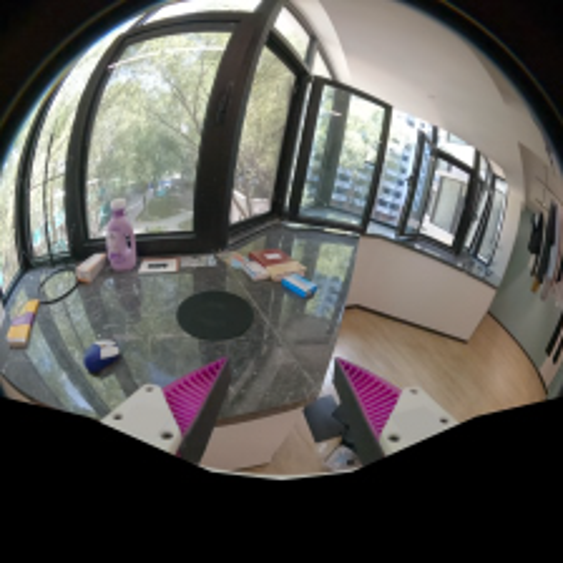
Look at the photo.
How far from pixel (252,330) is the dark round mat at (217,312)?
0.119 metres
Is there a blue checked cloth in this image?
nope
